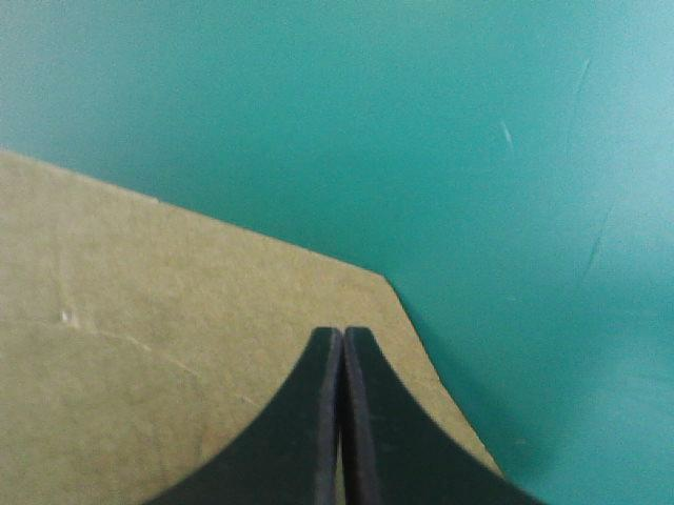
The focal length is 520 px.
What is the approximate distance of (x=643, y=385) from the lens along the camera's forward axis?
17.4 centimetres

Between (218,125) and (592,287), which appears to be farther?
(218,125)

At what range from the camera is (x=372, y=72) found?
0.810 ft

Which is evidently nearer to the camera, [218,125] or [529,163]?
[529,163]

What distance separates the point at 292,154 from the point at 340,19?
7.2 centimetres

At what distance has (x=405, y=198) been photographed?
23.6 centimetres

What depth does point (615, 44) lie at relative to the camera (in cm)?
17.8

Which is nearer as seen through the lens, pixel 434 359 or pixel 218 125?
pixel 434 359

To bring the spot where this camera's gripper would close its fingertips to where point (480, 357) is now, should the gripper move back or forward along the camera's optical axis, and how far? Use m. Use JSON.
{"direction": "forward", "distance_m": 0.090}

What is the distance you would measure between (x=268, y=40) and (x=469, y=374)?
205 millimetres

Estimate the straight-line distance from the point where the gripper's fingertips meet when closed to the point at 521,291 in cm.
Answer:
10.5

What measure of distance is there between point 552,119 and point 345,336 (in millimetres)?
128

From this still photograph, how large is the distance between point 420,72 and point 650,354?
14.0cm

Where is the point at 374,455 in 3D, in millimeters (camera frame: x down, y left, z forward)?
(31, -5, 71)

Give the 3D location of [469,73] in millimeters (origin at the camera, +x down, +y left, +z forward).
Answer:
(-63, -55, 214)

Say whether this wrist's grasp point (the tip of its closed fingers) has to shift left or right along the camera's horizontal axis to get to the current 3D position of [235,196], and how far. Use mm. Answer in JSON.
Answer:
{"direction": "left", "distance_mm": 62}

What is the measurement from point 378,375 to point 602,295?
0.400 ft

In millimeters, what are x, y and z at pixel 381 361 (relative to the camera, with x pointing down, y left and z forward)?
(26, -9, 100)

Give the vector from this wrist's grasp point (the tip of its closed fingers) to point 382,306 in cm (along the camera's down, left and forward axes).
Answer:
(0.2, -1.9, 10.6)

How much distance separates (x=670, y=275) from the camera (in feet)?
0.554

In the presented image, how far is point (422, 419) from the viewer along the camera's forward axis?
0.082 meters

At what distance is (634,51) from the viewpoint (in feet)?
0.574

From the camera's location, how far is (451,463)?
69 mm

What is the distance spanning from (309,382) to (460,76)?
164 millimetres

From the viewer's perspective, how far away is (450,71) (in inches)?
8.65
